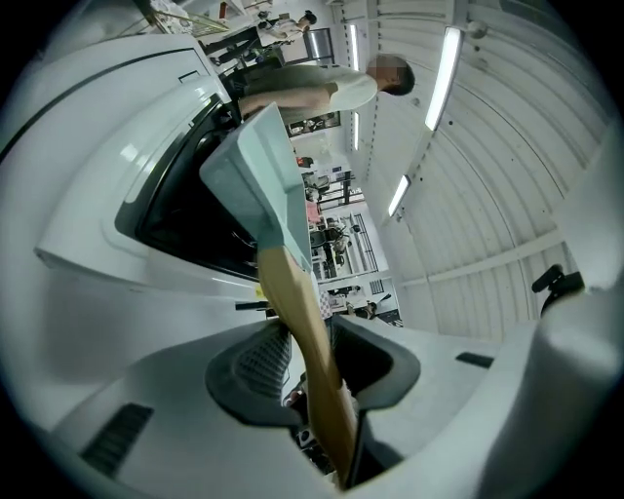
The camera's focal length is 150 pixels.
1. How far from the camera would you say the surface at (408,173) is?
approximately 233.6cm
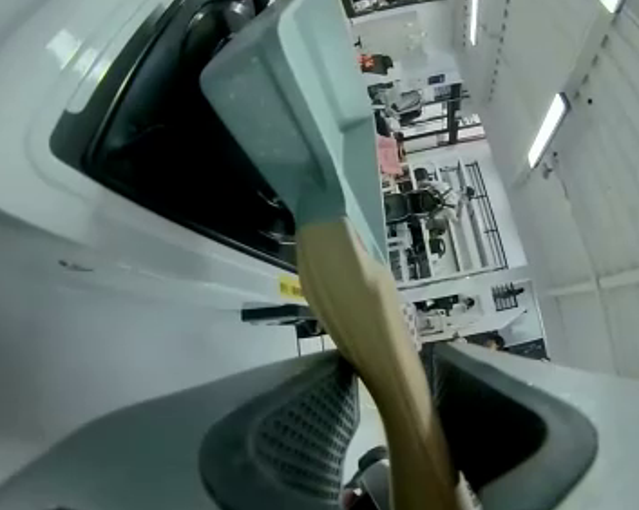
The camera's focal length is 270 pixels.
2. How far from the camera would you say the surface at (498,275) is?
approximately 336.9cm
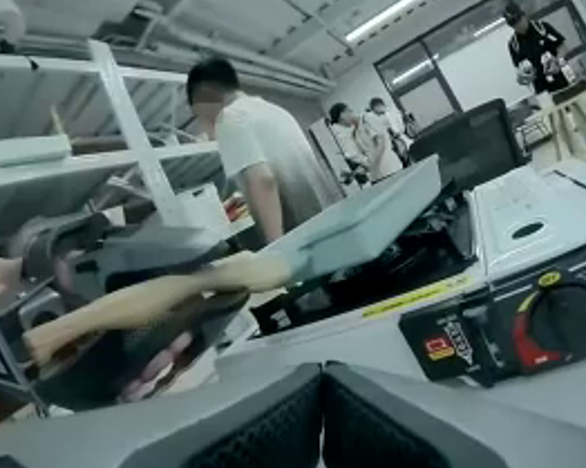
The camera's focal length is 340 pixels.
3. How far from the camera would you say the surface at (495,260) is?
approximately 18.9cm
